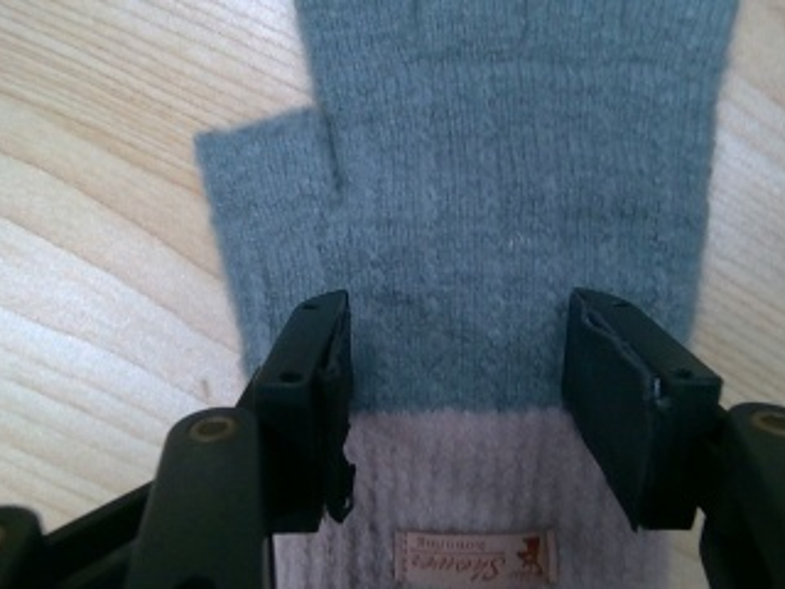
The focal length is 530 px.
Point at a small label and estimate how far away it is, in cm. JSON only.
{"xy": [452, 560], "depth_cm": 9.8}
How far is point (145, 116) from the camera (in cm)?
12.1
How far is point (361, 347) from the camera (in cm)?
10.0
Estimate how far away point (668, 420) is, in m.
0.069
